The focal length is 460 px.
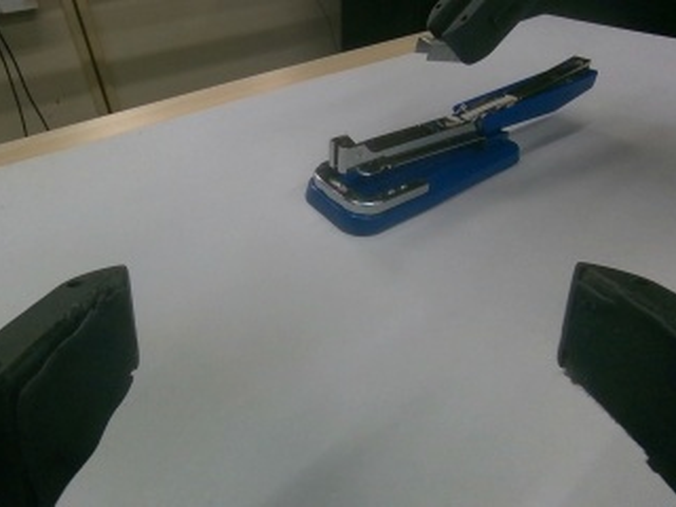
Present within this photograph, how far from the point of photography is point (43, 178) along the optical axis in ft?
0.936

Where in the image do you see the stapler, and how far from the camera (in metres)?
[423,176], 0.258 metres

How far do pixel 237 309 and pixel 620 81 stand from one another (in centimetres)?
38.5

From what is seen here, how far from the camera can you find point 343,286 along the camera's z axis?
0.212 metres

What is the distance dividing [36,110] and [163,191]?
47.02 inches

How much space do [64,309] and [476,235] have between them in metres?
0.206

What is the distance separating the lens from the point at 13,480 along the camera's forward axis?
6.0 cm

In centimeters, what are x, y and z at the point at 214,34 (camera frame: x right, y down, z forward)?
(-39.4, -69.6, 142.6)

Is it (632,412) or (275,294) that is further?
(275,294)

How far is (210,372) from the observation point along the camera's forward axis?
0.174m

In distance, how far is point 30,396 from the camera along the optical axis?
0.197ft

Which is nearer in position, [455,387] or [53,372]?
[53,372]

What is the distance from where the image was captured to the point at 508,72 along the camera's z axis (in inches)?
16.60

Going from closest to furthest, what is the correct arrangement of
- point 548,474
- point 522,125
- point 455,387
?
point 548,474, point 455,387, point 522,125

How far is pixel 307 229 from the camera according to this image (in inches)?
9.64

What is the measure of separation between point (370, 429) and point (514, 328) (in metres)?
0.077

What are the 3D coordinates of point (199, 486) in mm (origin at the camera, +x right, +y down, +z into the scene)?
(-44, 74, 142)

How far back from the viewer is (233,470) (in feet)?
0.482
